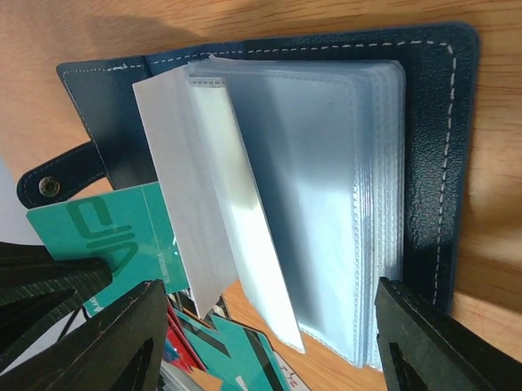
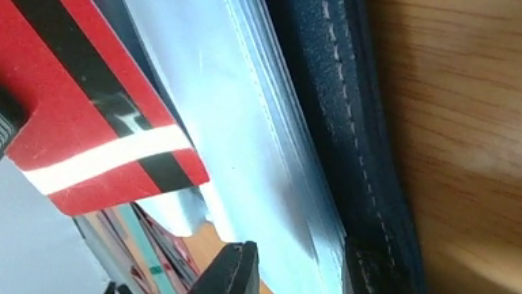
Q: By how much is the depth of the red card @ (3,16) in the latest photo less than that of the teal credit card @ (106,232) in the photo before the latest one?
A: 3 centimetres.
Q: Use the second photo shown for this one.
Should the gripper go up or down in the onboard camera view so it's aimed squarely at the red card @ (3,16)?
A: Up.
